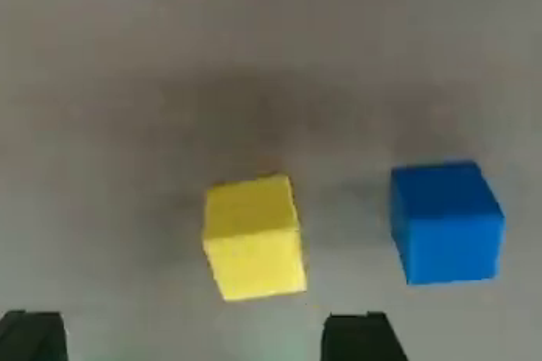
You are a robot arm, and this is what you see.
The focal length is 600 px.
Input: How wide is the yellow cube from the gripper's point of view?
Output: Roughly 54 mm.
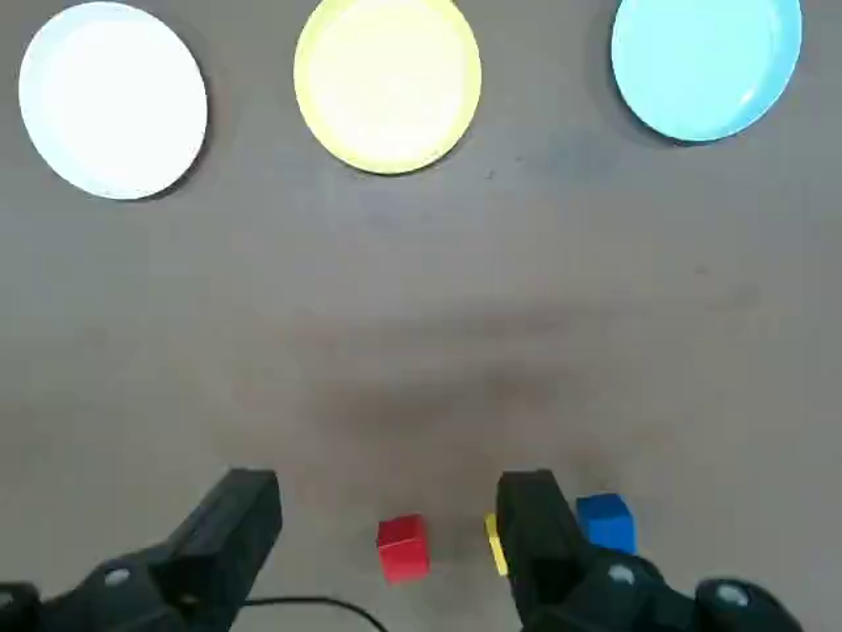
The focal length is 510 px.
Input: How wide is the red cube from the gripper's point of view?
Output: Roughly 55 mm.
